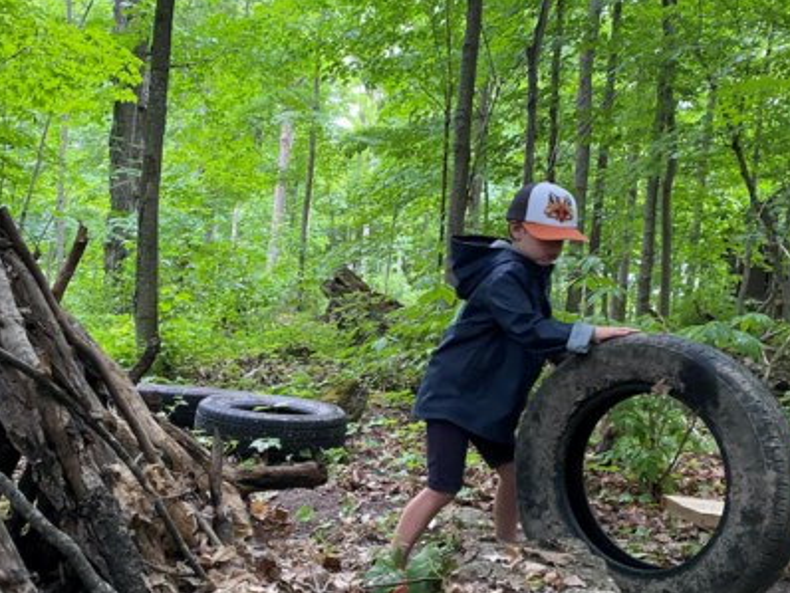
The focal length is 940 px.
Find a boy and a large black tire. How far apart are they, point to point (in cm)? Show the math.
Boy: at (493, 357), depth ≈ 259.4 cm
Large black tire: at (743, 459), depth ≈ 236.5 cm
Offset across the image ≈ 65.3 cm
Depth offset = 259.4 - 236.5 = 22.9 cm
Distance = √(offset across the image² + depth offset²) = √(65.3² + 22.9²) = 69.2 cm
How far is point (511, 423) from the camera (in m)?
2.596
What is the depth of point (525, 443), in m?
2.654
